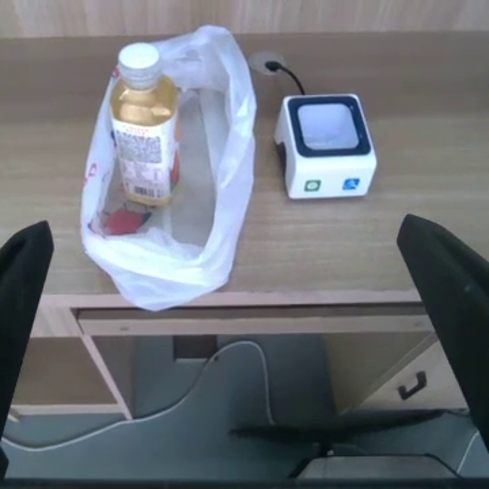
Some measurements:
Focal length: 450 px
(1) To shove the bag at (169, 262) toward the middle of the image, which side of it do you press on, left or right?
Solution: left
(2) I want a half-size crop that excludes the bag at (169, 262). Which half do I discard, left or right?
Solution: left
